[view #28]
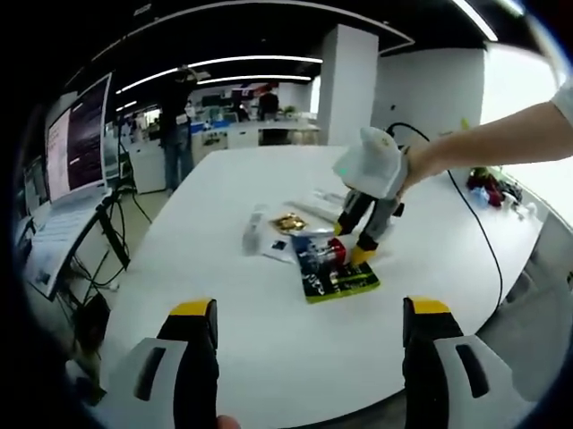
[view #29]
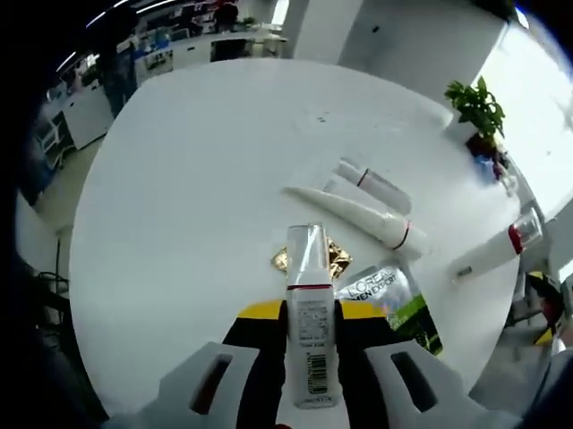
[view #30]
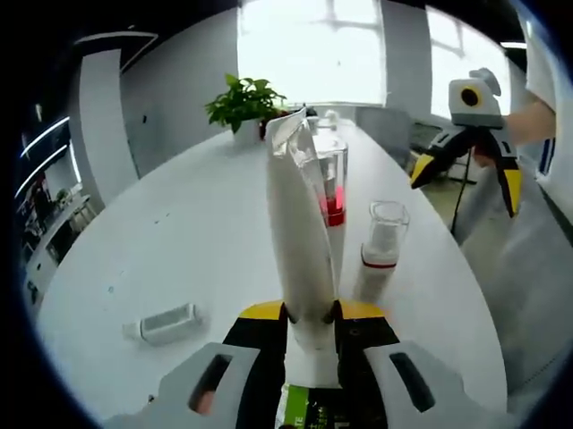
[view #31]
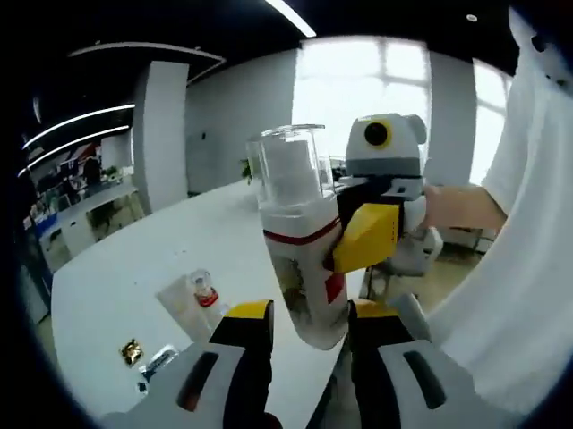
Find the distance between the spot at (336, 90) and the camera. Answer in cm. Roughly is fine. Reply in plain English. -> About 187 cm.
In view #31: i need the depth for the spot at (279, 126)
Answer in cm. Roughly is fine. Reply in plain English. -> I'd say 228 cm.
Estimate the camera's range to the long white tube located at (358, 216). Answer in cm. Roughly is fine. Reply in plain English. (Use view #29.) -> It's about 21 cm away.
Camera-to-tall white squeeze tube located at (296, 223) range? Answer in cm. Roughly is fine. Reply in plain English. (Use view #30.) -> Around 7 cm.
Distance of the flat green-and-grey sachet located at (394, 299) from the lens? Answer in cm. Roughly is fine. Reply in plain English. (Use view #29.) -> I'd say 19 cm.
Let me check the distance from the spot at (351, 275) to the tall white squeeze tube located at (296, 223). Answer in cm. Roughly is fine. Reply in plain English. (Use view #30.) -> 18 cm
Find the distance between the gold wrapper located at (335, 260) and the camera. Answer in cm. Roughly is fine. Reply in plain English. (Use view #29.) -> Close to 20 cm.
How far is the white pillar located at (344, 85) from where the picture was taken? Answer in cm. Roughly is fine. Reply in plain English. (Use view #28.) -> 218 cm from the camera.
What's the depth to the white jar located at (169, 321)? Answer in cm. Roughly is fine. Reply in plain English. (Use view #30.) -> The camera is 14 cm from the white jar located at (169, 321).
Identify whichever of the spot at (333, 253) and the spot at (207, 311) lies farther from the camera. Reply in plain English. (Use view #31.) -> The spot at (207, 311), it's more distant.
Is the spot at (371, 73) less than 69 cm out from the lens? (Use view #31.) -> no
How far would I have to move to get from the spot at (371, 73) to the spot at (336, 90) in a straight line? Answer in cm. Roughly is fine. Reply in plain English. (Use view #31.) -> I get 50 cm.
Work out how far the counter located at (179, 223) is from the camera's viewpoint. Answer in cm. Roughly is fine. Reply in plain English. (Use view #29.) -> 17 cm from the camera.
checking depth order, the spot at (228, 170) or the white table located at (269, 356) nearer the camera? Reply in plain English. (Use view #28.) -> That's the white table located at (269, 356).
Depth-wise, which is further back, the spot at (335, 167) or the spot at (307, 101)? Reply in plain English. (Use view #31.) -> My answer is the spot at (307, 101).
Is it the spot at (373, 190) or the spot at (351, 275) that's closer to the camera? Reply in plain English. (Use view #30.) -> That would be the spot at (351, 275).
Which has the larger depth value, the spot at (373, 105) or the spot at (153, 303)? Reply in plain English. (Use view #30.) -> I'd go with the spot at (373, 105).
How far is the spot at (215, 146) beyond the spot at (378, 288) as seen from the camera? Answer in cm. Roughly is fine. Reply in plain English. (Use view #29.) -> 5 cm farther.
